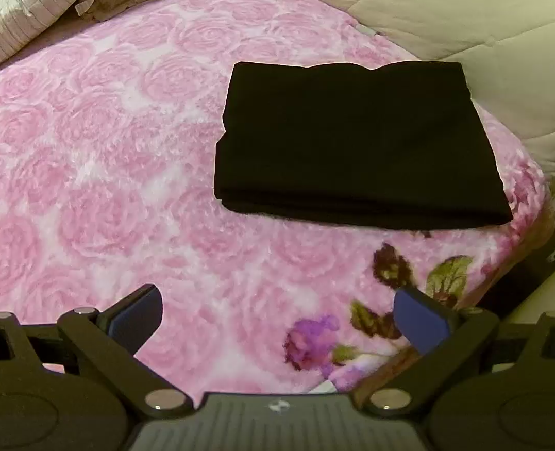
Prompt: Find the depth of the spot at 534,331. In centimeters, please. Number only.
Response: 7.8

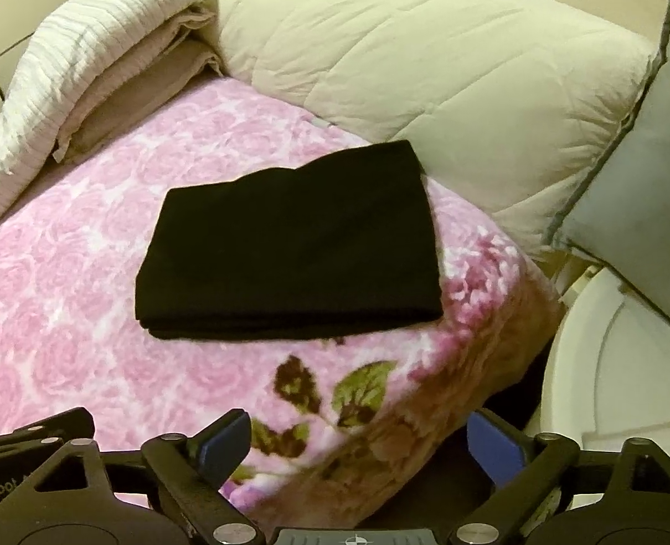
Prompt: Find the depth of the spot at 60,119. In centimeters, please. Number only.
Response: 72.4

